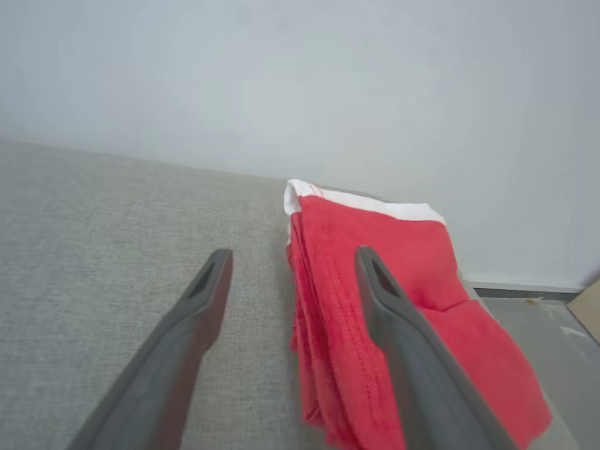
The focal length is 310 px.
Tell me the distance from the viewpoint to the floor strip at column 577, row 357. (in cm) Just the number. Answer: 66.5
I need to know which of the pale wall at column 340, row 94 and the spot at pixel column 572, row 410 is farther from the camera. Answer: spot at pixel column 572, row 410
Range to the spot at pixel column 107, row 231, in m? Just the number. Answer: 0.183
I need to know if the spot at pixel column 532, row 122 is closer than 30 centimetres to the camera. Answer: nope
